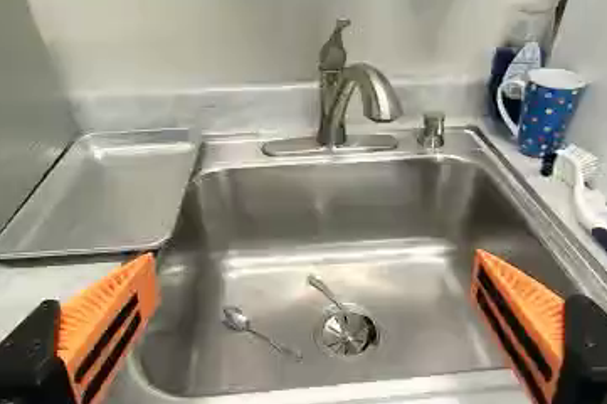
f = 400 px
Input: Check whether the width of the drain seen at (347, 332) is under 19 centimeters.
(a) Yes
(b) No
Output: a
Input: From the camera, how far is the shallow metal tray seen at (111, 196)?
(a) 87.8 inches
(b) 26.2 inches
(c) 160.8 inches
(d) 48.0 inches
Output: b
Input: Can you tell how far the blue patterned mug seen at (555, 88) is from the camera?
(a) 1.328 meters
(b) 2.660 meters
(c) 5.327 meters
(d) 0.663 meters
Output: d
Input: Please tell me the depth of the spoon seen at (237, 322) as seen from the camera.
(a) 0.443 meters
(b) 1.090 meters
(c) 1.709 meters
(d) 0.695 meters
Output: d
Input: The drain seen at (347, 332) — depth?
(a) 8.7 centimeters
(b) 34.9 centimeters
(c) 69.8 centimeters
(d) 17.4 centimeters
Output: c
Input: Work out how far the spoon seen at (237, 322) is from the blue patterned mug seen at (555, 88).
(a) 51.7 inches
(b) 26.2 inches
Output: b
